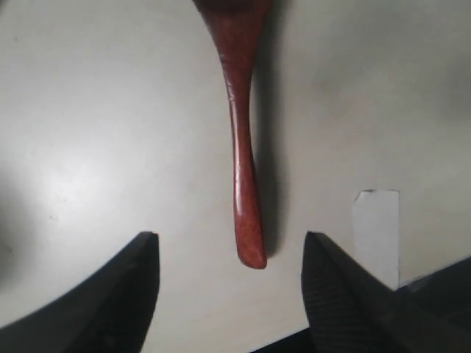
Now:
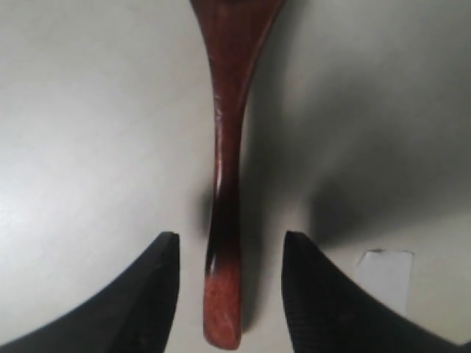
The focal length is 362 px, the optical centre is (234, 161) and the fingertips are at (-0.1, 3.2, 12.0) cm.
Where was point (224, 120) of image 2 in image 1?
[235, 101]
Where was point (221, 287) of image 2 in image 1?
[246, 220]
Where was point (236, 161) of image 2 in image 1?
[247, 130]
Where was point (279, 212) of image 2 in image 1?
[286, 159]
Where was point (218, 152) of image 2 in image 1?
[234, 124]
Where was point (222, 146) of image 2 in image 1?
[236, 120]
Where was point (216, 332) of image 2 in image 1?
[247, 255]
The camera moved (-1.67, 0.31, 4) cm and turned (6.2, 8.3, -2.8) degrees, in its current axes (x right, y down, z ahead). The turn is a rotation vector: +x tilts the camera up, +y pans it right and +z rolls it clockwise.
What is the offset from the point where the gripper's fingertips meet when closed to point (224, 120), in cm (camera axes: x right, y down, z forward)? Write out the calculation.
Same point in image 1: (235, 101)
Lens distortion: small
With the camera's turn undone = (235, 101) rotated by (-6.2, -8.3, 2.8) degrees = (184, 139)
Disparity in x = 184 - 224 = -40 px
Pixels from centre = 184 - 234 = -50 px
Depth = (focal length * move right - pixels from centre * move ahead) / disparity = (362 * (-1.67) - (-50) * 4) / (-40) = (-604.54 - (-200)) / (-40) = -404.54 / (-40) = 10.1 cm
Right of the camera = (x - centre x) * depth / focal length = (224 - 234) * 10.1 / 362 = -0.3 cm
Down from the camera = (y - centre y) * depth / focal length = (120 - 161) * 10.1 / 362 = -1.1 cm
From the fingertips = (right, down, depth) - fingertips = (-0.3, -1.1, 10.1) - (-0.1, 3.2, 12.0) = (-0.2, -4.3, -1.9) cm
Between the fingers? no
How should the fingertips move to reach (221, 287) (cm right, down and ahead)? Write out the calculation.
Same point in image 1: (246, 220)
Lens distortion: small
With the camera's turn undone = (246, 220) rotated by (-6.2, -8.3, 2.8) degrees = (189, 261)
Disparity in x = 189 - 221 = -32 px
Pixels from centre = 189 - 234 = -45 px
Depth = (focal length * move right - pixels from centre * move ahead) / disparity = (362 * (-1.67) - (-45) * 4) / (-32) = (-604.54 - (-180)) / (-32) = -424.54 / (-32) = 13.3 cm
Right of the camera = (x - centre x) * depth / focal length = (221 - 234) * 13.3 / 362 = -0.5 cm
Down from the camera = (y - centre y) * depth / focal length = (287 - 161) * 13.3 / 362 = 4.6 cm
From the fingertips = (right, down, depth) - fingertips = (-0.5, 4.6, 13.3) - (-0.1, 3.2, 12.0) = (-0.4, 1.4, 1.3) cm
Between the fingers? maybe
